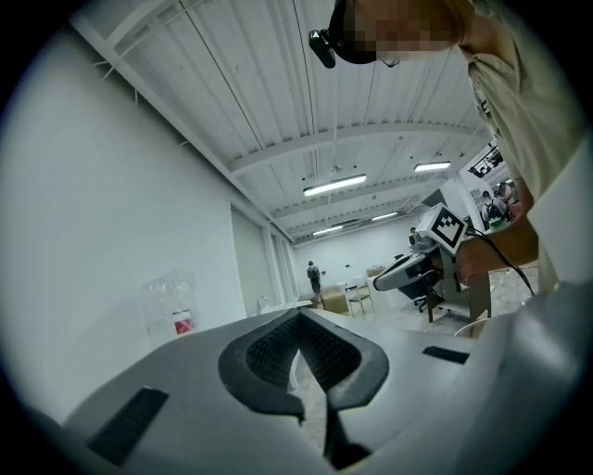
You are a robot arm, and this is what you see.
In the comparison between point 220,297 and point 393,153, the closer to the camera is point 220,297.
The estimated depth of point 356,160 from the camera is 2.22 meters.
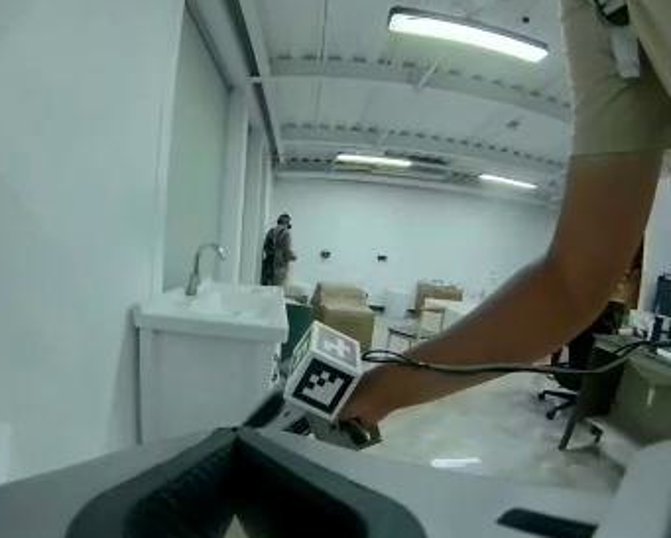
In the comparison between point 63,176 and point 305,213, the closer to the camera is point 63,176.
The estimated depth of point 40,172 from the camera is 0.37 meters.
